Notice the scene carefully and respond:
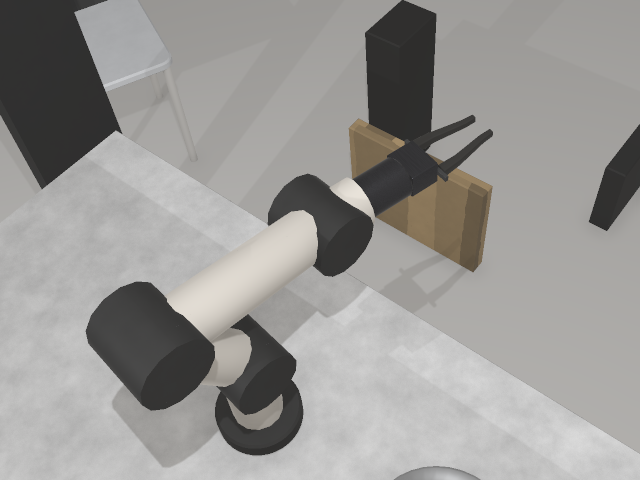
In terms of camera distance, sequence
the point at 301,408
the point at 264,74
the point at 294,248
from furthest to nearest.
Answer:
the point at 264,74
the point at 301,408
the point at 294,248

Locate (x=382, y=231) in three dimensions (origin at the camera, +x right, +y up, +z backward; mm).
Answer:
(204, 28, -2568)

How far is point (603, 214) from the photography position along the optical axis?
2.452 m

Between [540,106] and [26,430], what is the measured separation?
85.43 inches

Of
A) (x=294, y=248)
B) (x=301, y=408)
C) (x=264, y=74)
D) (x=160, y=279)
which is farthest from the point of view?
(x=264, y=74)

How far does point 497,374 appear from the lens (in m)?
1.283

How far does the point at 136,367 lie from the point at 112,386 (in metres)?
0.481

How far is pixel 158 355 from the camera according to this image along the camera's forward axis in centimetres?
87.3

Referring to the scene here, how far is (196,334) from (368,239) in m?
0.345

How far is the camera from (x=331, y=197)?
1.120 metres

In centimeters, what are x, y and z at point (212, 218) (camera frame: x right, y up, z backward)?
(-20.9, 4.2, -152.9)

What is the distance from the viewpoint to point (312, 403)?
1.278 metres

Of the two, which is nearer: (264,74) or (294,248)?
(294,248)

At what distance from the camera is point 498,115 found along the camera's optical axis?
2841mm

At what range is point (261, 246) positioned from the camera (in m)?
1.040

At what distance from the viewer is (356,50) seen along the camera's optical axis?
3118 millimetres

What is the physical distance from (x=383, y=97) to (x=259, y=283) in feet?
5.059

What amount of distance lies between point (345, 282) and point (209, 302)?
19.27 inches

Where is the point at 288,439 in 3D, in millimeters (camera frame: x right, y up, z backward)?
(-49, -311, -1227)

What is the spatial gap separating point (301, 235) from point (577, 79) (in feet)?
7.123

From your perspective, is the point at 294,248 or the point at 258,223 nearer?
the point at 294,248

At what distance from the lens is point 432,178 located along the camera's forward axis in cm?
119.0

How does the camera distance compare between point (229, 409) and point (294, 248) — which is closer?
point (294, 248)
